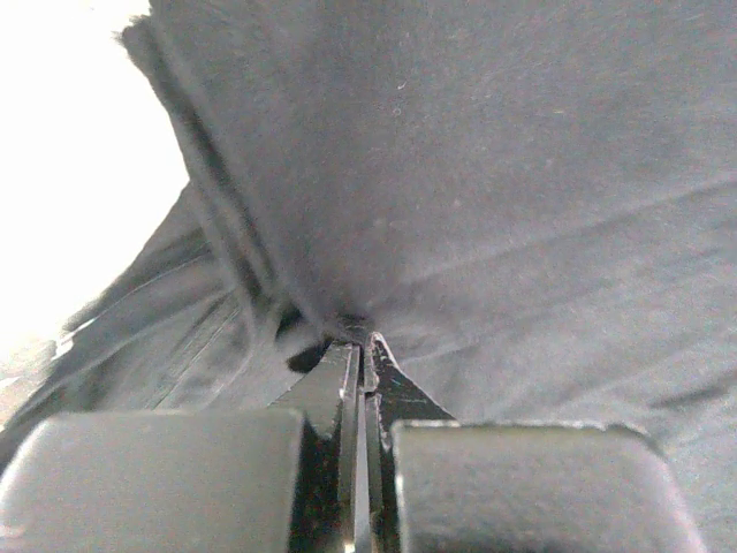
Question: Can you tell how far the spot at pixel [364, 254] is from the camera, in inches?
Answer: 5.8 inches

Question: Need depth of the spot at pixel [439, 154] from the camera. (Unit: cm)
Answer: 13.5 centimetres

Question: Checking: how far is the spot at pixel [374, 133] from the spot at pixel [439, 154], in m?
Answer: 0.021 metres

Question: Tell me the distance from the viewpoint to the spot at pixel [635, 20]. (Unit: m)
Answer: 0.127 metres

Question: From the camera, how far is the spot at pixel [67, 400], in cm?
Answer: 15.2 centimetres

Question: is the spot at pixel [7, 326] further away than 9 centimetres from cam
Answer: yep

